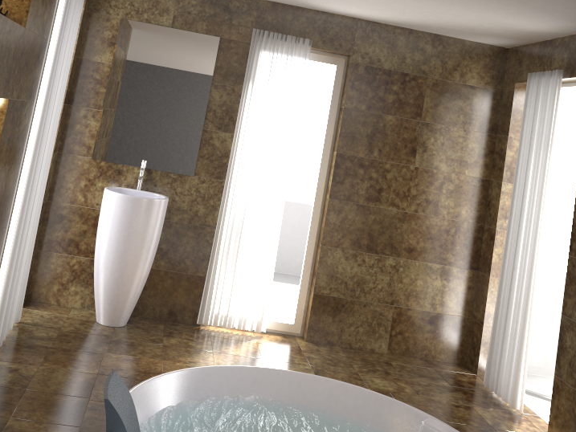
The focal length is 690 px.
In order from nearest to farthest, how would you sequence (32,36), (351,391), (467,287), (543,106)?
(32,36), (351,391), (543,106), (467,287)

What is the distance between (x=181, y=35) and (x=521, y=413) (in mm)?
3465

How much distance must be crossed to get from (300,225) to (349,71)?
118 inches

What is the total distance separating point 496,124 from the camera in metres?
5.62

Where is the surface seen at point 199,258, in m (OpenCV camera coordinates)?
(-0.66, 0.31, 5.40)

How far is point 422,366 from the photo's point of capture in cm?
557

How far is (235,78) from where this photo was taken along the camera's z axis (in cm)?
525

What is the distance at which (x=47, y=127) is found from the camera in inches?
167

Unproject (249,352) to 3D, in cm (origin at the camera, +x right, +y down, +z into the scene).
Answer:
(-27, 90, 509)

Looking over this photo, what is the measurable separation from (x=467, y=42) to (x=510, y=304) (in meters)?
1.99

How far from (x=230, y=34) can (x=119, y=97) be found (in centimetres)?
97

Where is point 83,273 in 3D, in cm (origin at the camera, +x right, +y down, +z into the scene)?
(-150, 40, 529)

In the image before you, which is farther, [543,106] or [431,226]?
[431,226]

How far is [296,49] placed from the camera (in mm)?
5279

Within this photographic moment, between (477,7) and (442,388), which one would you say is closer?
(477,7)

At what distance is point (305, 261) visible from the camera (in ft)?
18.5

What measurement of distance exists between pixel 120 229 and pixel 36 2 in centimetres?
187

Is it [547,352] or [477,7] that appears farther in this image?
[547,352]

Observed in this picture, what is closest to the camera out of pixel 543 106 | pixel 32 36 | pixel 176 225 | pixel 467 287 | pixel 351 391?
pixel 32 36

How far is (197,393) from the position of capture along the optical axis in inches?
154

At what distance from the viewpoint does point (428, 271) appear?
5.68 m

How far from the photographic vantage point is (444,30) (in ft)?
17.2

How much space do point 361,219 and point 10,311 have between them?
2572mm
